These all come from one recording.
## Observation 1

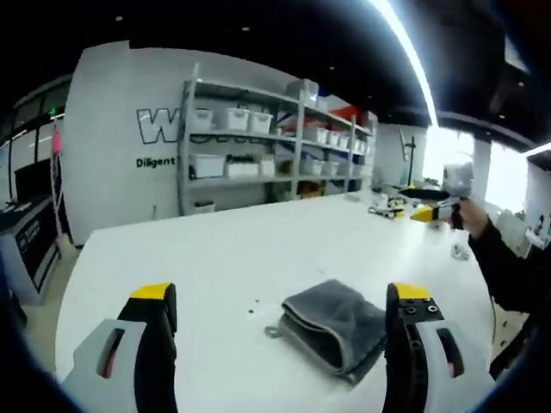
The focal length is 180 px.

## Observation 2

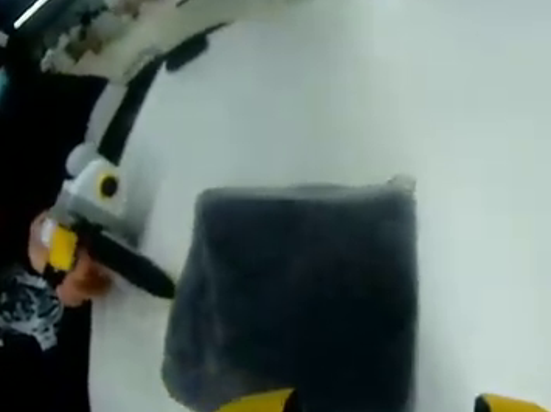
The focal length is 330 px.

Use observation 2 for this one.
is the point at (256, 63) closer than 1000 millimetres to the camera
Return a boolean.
true
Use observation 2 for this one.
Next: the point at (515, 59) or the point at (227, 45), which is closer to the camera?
the point at (515, 59)
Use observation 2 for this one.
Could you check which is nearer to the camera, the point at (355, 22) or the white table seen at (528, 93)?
the white table seen at (528, 93)
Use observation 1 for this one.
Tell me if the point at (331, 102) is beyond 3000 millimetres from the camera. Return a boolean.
true
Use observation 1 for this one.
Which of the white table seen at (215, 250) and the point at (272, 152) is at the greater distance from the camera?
the point at (272, 152)
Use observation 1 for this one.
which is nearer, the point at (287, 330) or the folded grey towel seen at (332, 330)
the folded grey towel seen at (332, 330)
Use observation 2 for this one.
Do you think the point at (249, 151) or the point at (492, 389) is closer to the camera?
the point at (492, 389)
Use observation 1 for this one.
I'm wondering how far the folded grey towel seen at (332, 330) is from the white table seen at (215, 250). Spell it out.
four hundred thirty-three millimetres
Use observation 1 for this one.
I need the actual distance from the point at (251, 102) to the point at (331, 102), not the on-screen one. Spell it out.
two thousand three hundred ten millimetres
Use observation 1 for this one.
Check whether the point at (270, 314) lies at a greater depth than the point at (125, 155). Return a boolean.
false
